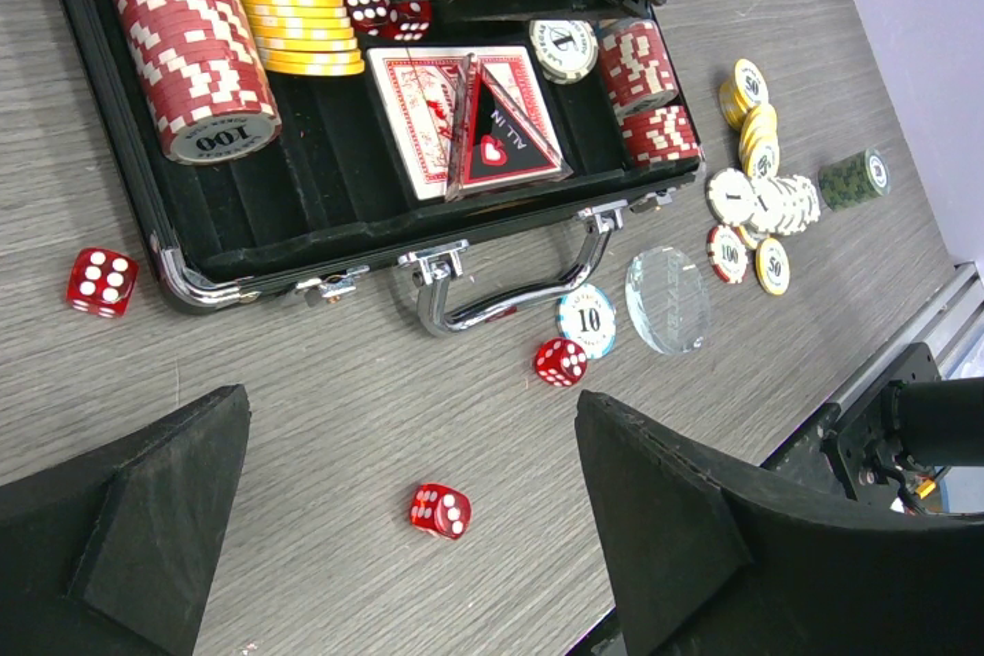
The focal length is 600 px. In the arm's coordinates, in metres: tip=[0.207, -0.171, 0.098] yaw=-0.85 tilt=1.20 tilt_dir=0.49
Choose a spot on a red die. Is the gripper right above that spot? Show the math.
Red die: pixel (102, 278)
Going straight down, the gripper lands at: (294, 430)
Error right in the image ~ -0.070 m
Error up in the image ~ 0.042 m
Image right, in the arm's axes = (cos(yaw), sin(yaw)) = (cos(-0.85), sin(-0.85)) = (0.660, -0.751)
Image up, in the arm's axes = (-sin(yaw), cos(yaw)) = (0.751, 0.660)
Move = error right * image right + error up * image up = -0.070 * (0.660, -0.751) + 0.042 * (0.751, 0.660) = (-0.015, 0.080) m
Target = tip + move = (0.207, -0.171) + (-0.015, 0.080) = (0.192, -0.091) m
Length of the move = sqrt((-0.015)**2 + 0.080**2) = 0.081 m
Lined up (within 0.02 m)? 0.081 >= 0.02, so no
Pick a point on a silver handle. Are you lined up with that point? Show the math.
Silver handle: pixel (439, 260)
Going straight down, the gripper lands at: (294, 430)
Error right in the image ~ 0.043 m
Error up in the image ~ 0.064 m
Image right, in the arm's axes = (cos(yaw), sin(yaw)) = (cos(-0.85), sin(-0.85)) = (0.660, -0.751)
Image up, in the arm's axes = (-sin(yaw), cos(yaw)) = (0.751, 0.660)
Move = error right * image right + error up * image up = 0.043 * (0.660, -0.751) + 0.064 * (0.751, 0.660) = (0.076, 0.010) m
Target = tip + move = (0.207, -0.171) + (0.076, 0.010) = (0.283, -0.161) m
Length of the move = sqrt(0.076**2 + 0.010**2) = 0.077 m
Lined up (within 0.02 m)? 0.077 >= 0.02, so no
